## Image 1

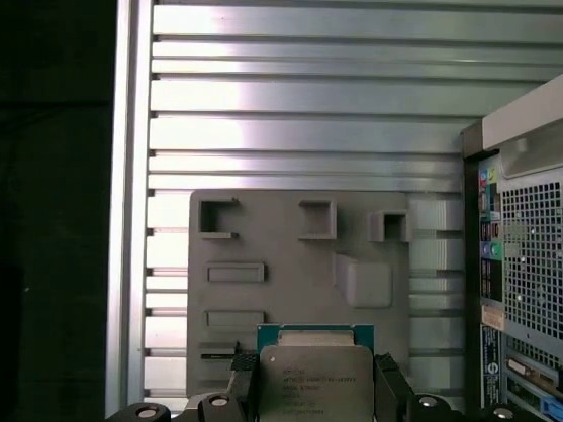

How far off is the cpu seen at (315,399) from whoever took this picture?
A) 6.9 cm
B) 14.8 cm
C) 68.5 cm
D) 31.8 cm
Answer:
B)
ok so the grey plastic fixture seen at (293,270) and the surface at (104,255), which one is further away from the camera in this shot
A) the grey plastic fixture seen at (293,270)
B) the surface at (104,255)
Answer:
B)
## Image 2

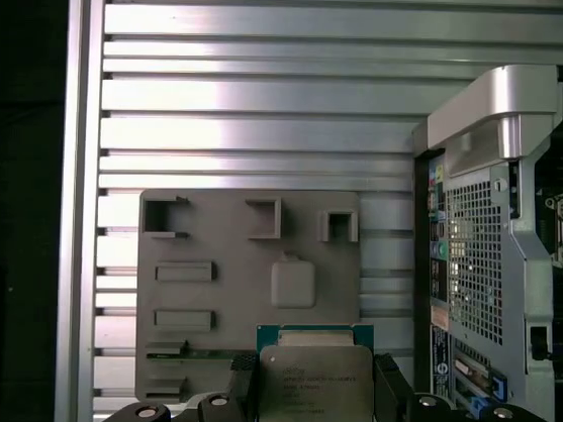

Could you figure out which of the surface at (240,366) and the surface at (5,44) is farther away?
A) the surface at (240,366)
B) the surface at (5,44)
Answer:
B)
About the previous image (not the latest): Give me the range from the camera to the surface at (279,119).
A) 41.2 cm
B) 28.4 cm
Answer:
A)
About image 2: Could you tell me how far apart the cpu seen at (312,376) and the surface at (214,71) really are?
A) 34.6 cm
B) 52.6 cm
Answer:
A)
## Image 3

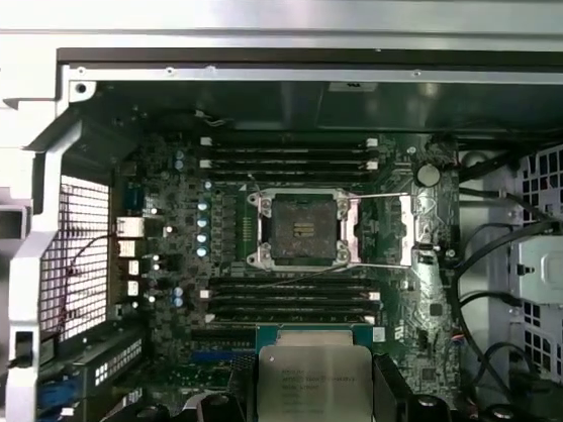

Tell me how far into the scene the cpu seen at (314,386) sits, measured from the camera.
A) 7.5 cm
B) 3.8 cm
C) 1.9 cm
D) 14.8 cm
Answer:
D)
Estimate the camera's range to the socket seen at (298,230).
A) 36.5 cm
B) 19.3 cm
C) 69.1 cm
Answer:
A)
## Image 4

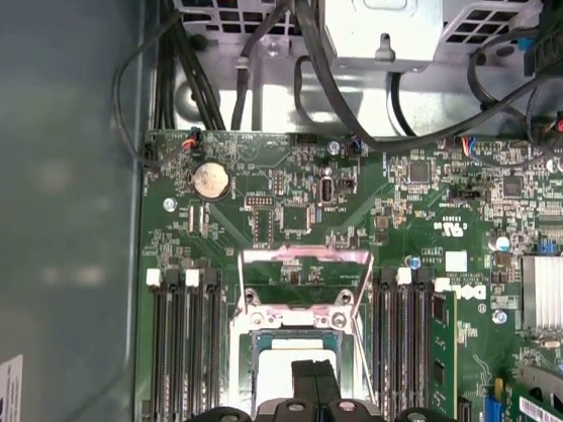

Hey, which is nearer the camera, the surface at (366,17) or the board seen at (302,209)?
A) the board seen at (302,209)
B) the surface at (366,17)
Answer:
B)
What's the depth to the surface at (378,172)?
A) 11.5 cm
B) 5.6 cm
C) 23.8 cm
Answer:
C)
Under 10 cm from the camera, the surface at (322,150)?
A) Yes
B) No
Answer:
B)
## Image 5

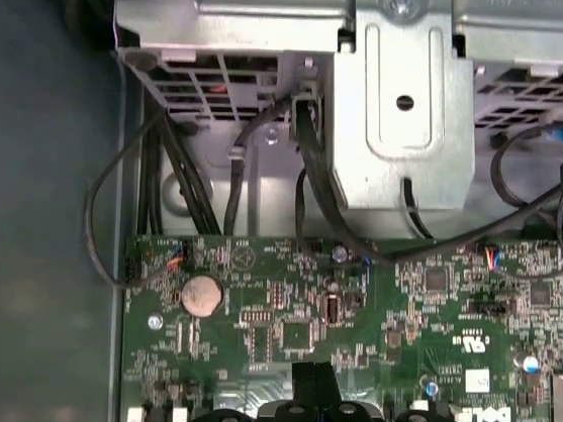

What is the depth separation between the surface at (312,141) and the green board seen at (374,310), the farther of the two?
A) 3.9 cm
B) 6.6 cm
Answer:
B)
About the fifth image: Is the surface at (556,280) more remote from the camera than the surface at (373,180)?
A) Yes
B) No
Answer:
A)
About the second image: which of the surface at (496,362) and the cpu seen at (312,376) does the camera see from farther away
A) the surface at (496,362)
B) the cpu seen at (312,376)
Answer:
A)
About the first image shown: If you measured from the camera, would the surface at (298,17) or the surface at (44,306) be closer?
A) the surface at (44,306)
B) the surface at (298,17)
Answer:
B)
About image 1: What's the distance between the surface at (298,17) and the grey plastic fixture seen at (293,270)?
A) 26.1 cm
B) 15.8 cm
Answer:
A)
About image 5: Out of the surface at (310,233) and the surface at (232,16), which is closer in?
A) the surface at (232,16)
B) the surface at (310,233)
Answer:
A)
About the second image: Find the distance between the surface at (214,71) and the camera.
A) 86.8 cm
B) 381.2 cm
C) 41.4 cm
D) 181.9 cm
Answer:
C)
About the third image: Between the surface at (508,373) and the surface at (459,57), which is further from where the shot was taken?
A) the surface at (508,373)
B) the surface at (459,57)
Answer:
A)
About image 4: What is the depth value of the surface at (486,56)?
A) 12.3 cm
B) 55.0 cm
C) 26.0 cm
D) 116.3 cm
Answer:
C)
